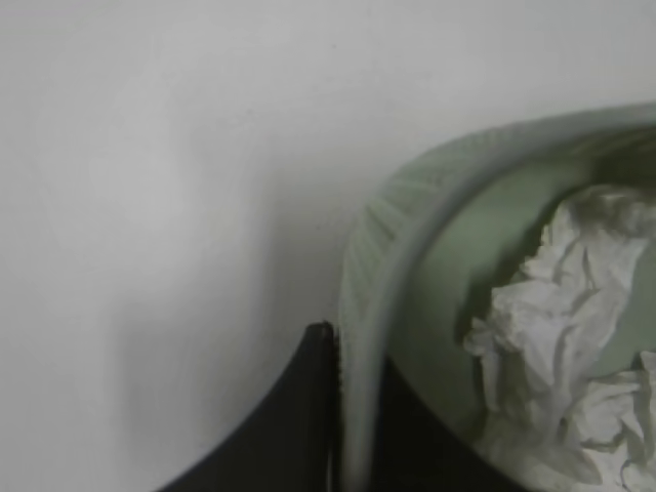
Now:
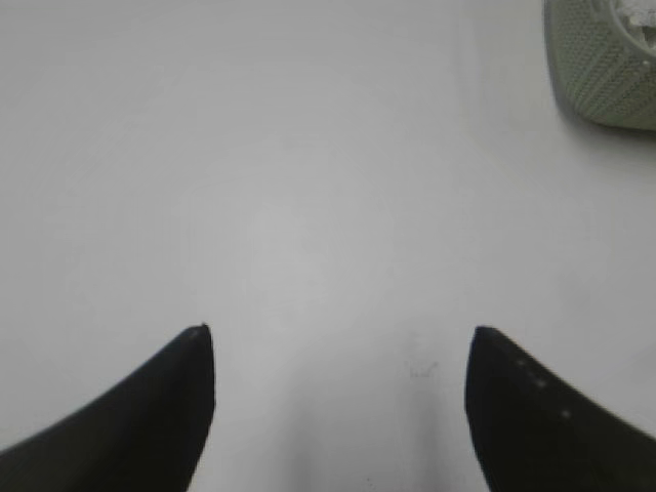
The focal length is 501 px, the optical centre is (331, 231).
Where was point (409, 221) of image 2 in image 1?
out of view
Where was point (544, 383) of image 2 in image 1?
on the gripper
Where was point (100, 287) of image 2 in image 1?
out of view
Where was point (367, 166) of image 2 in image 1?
out of view
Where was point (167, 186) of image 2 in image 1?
out of view
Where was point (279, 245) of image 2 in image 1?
out of view
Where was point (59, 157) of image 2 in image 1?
out of view
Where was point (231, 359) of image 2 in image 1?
out of view
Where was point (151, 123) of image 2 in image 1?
out of view
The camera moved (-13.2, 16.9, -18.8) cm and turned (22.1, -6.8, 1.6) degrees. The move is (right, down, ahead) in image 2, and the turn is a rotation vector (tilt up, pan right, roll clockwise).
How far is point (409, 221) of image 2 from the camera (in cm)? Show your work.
Same point in image 1: out of view, so can't triangulate
Estimated depth ≈ 32.4 cm
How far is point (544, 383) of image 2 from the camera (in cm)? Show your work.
Same point in image 1: it moves with the camera, so can't triangulate
Estimated depth ≈ 9.0 cm
